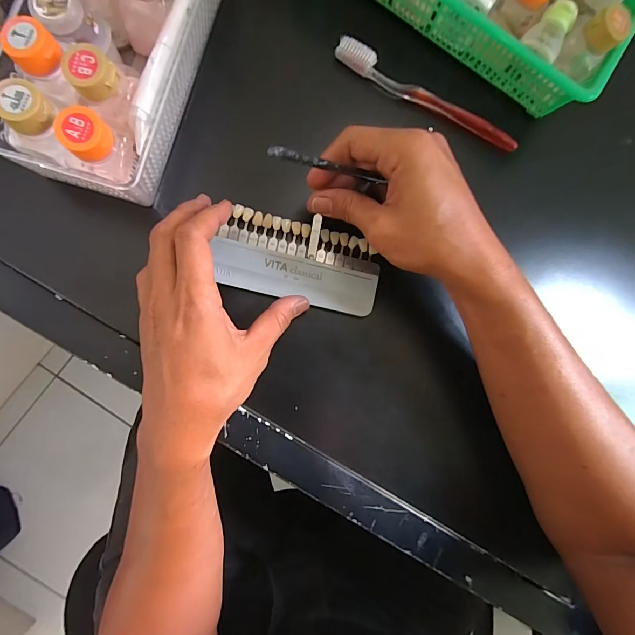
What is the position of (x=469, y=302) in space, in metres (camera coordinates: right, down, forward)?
(0.108, -0.011, 0.254)

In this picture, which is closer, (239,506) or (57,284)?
(57,284)

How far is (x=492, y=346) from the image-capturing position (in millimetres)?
256

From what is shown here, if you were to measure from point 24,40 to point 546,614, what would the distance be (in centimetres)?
57.5

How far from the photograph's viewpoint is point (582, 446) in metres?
0.238

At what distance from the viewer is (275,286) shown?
0.302m

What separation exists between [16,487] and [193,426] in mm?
1004

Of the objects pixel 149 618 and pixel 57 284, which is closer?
pixel 149 618

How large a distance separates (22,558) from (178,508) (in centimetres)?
100.5

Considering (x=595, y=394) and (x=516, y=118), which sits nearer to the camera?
(x=595, y=394)

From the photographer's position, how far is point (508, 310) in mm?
237

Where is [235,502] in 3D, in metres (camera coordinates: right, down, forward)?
(-0.093, 0.210, 0.406)

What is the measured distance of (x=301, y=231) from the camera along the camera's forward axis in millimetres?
307

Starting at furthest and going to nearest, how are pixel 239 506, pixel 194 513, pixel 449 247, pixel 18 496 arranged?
pixel 18 496 > pixel 239 506 > pixel 194 513 > pixel 449 247

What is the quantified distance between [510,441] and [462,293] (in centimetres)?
12.8

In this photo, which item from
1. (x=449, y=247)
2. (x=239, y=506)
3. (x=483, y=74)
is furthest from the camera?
(x=239, y=506)

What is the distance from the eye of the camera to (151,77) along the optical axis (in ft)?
0.806

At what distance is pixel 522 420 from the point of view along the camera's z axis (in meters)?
0.260

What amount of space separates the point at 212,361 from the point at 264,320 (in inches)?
2.18

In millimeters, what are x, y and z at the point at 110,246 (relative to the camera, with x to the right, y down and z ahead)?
(-222, -76, 382)

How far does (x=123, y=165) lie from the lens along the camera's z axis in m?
0.254

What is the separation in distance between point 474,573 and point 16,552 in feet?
3.676

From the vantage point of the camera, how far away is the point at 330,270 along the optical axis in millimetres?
308
